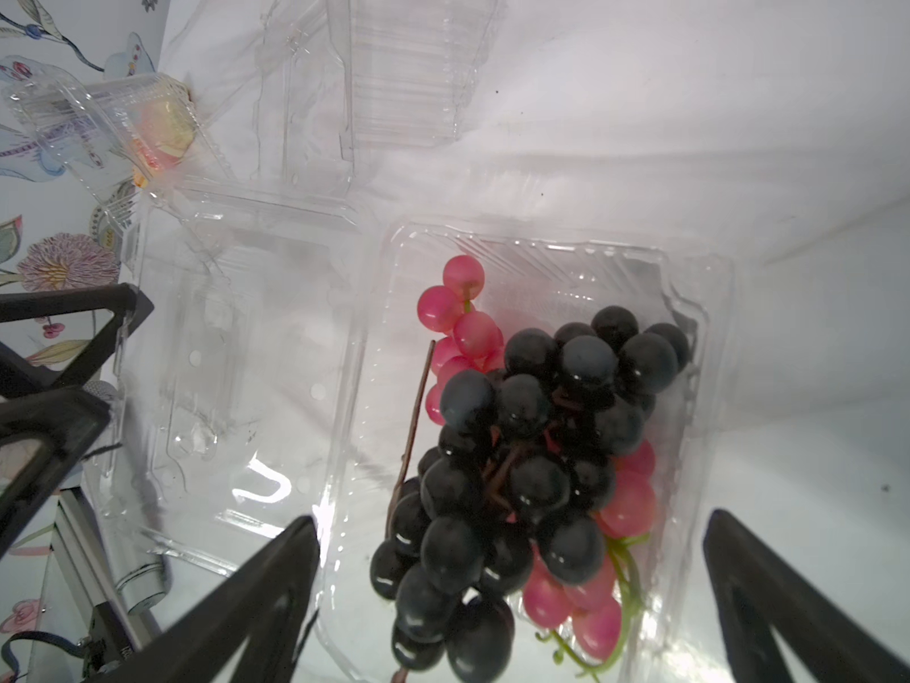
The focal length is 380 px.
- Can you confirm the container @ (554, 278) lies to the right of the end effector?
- yes
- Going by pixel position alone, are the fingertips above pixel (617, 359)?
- No.
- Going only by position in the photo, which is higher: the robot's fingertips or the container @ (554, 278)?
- In the photo, the container @ (554, 278) appears higher than the robot's fingertips.
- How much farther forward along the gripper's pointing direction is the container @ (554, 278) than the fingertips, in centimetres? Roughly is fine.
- About 11 cm along the axis.
